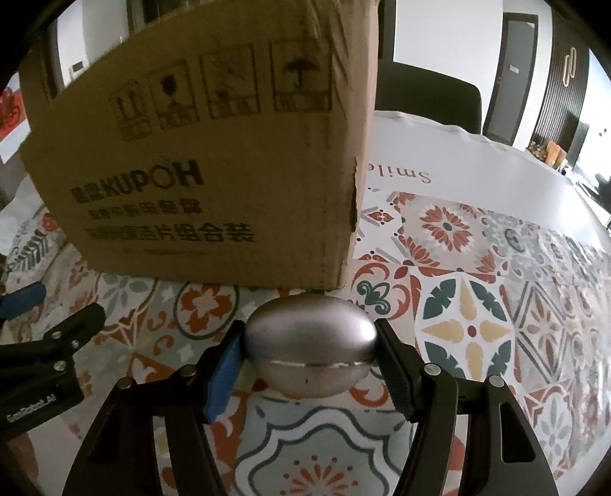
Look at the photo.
Prompt: How far does the camera sit from the point at (402,80)? Use cm.
Response: 45.0 cm

Prompt: How far are the dark chair seen at (428,99) and the patterned tablecloth seen at (497,305) from each other? Use cm.
Response: 59.3 cm

Prompt: Which has more distance from the camera: the point at (120,187) or the patterned tablecloth seen at (497,305)?
Response: The patterned tablecloth seen at (497,305)

Prompt: Camera distance of the dark chair seen at (428,99)? Use cm.
Response: 45.6 cm

Prompt: Determine whether the point at (341,362) is located at a distance greater than 20 cm from the camera. (yes/no)
Response: No

Prompt: I'm trying to figure out if the point at (284,422) or the point at (201,151) is closer to the camera. Which?
Response: The point at (201,151)

Prompt: How far does the camera sit from the point at (380,380)? Use cm.
Response: 11.5 cm

Prompt: Please give distance of the point at (201,151) from the point at (284,422). Use cm.
Response: 13.0 cm

